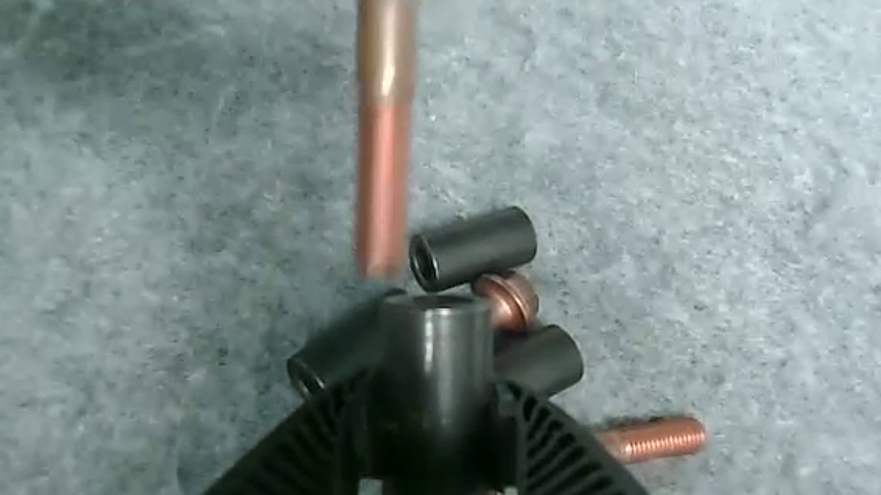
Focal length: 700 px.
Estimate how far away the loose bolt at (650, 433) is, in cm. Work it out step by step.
True size: about 1.0 cm
Edges: (649, 419), (654, 458)
Size in the image = sqrt((654 - 649)^2 + (458 - 419)^2) = 39 px
Distance from the camera = focal length * true size / size in the image = 700 * 1.0 / 39 = 17.9 cm
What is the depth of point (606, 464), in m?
0.100
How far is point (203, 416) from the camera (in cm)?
16.2
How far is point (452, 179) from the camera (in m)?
0.220
